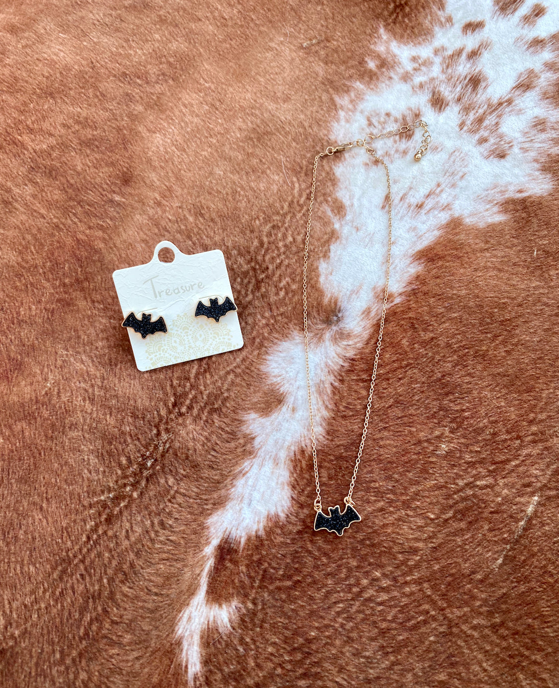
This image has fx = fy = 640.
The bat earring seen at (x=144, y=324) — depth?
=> 13.2in
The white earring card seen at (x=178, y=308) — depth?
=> 13.7in
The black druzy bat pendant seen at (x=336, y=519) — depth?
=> 12.8in
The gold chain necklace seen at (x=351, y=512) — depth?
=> 12.9in
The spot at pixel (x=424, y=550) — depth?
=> 12.8in
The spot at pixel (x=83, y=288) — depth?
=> 13.1in
